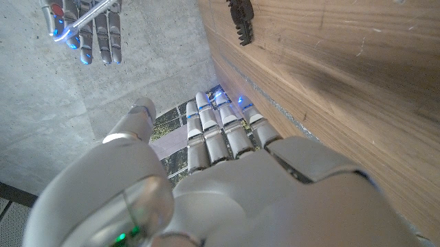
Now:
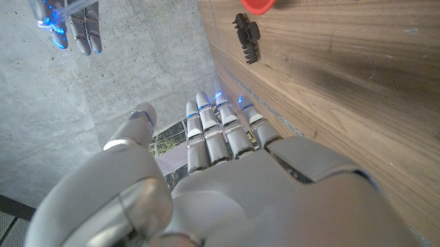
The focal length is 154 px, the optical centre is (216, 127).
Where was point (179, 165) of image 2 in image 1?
[173, 150]
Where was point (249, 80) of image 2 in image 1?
[243, 64]
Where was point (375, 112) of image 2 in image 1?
[361, 90]
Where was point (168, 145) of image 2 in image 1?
[162, 131]
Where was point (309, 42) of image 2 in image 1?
[301, 18]
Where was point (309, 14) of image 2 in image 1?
out of view
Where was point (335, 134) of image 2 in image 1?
[323, 116]
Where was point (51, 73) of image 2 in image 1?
[36, 53]
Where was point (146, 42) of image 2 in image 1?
[138, 22]
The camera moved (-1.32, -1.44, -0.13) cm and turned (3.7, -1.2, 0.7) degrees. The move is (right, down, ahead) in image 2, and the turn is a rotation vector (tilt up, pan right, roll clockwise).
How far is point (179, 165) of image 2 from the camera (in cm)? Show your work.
Match in image 1: (173, 150)
Lens distortion: small
With the camera's turn undone = (173, 150) rotated by (-3.7, 1.2, -0.7) degrees = (176, 161)
Parallax in y = 161 − 165 = -4 px, too small to triangulate
Estimated depth ≈ 76.7 cm
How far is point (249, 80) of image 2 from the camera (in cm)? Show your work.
Match in image 1: (243, 64)
Lens distortion: small, but non-square pixels can throw off triangulation
Estimated depth ≈ 51.9 cm
